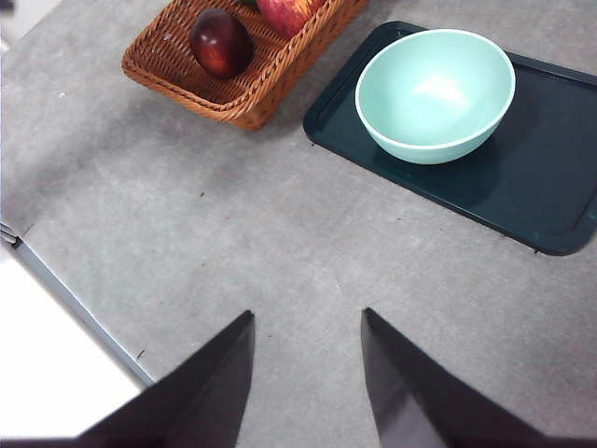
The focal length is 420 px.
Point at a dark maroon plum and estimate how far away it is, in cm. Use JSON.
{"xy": [221, 44], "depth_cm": 43.0}
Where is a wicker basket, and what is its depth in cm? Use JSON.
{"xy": [182, 78], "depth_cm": 49.7}
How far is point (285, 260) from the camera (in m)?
0.36
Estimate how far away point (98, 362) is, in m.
0.37
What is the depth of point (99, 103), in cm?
53.4
